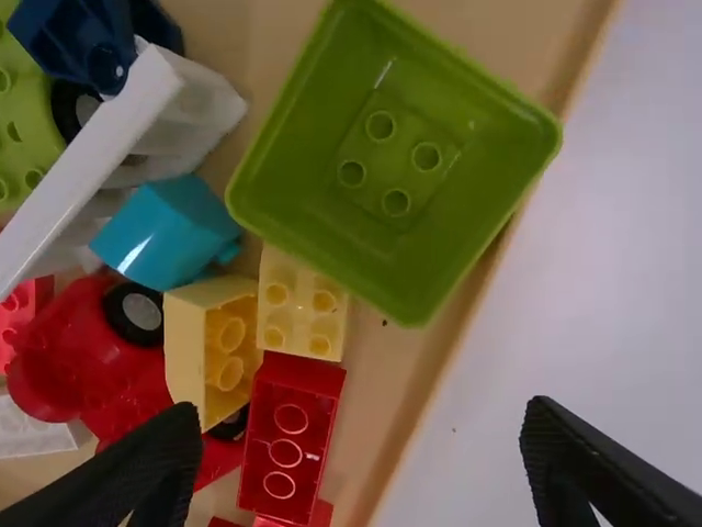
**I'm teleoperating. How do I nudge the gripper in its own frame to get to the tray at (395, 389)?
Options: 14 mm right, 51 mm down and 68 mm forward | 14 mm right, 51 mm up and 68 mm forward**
14 mm right, 51 mm down and 68 mm forward

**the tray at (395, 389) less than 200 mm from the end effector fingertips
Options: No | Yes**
Yes

